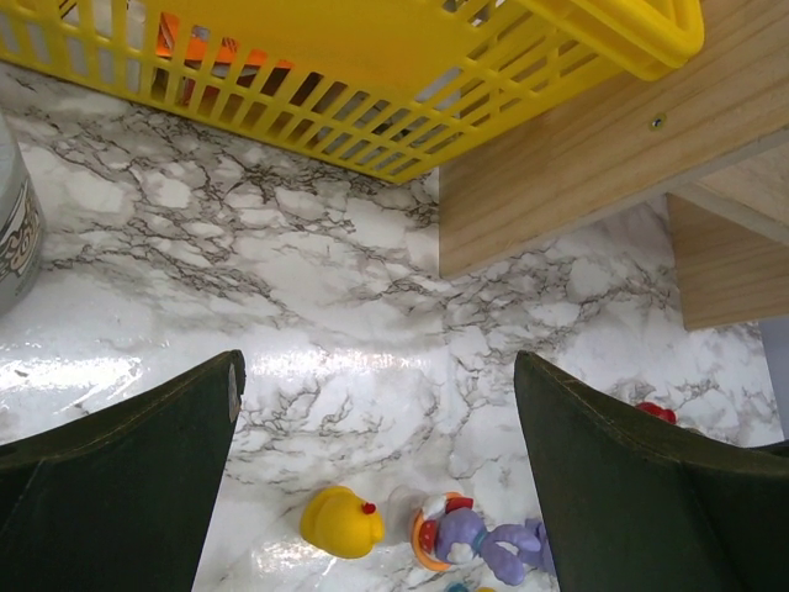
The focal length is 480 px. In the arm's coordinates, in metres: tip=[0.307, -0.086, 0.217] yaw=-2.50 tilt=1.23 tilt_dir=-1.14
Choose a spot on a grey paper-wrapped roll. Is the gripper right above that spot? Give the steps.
Grey paper-wrapped roll: at (20, 210)
Spot straight below the gripper: (232, 408)
Error right in the picture ≈ -0.117 m
Error up in the picture ≈ 0.072 m
Picture right, in the arm's axes = (cos(yaw), sin(yaw)) = (cos(-2.50), sin(-2.50)) = (-0.801, -0.598)
Picture up, in the arm's axes = (-sin(yaw), cos(yaw)) = (0.598, -0.801)
Move = error right × picture right + error up × picture up = -0.117 × (-0.801, -0.598) + 0.072 × (0.598, -0.801) = (0.137, 0.012) m
Target = tip + move = (0.307, -0.086) + (0.137, 0.012) = (0.444, -0.074) m
Length of the move = √(0.137² + 0.012²) = 0.138 m
Lined up (within 0.02 m)? 0.138 ≥ 0.02, so no
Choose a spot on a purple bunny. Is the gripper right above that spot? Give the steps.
Purple bunny: at (464, 537)
Spot straight below the gripper: (232, 408)
Error right in the picture ≈ 0.132 m
Error up in the picture ≈ -0.079 m
Picture right, in the arm's axes = (cos(yaw), sin(yaw)) = (cos(-2.50), sin(-2.50)) = (-0.801, -0.598)
Picture up, in the arm's axes = (-sin(yaw), cos(yaw)) = (0.598, -0.801)
Move = error right × picture right + error up × picture up = 0.132 × (-0.801, -0.598) + (-0.079) × (0.598, -0.801) = (-0.153, -0.016) m
Target = tip + move = (0.307, -0.086) + (-0.153, -0.016) = (0.154, -0.102) m
Length of the move = √((-0.153)² + (-0.016)²) = 0.154 m
Lined up (within 0.02 m)? 0.154 ≥ 0.02, so no
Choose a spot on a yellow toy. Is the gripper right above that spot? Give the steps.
Yellow toy: at (343, 524)
Spot straight below the gripper: (232, 408)
Error right in the picture ≈ 0.061 m
Error up in the picture ≈ -0.069 m
Picture right, in the arm's axes = (cos(yaw), sin(yaw)) = (cos(-2.50), sin(-2.50)) = (-0.801, -0.598)
Picture up, in the arm's axes = (-sin(yaw), cos(yaw)) = (0.598, -0.801)
Move = error right × picture right + error up × picture up = 0.061 × (-0.801, -0.598) + (-0.069) × (0.598, -0.801) = (-0.090, 0.019) m
Target = tip + move = (0.307, -0.086) + (-0.090, 0.019) = (0.217, -0.067) m
Length of the move = √((-0.090)² + 0.019²) = 0.092 m
Lined up (within 0.02 m)? 0.092 ≥ 0.02, so no
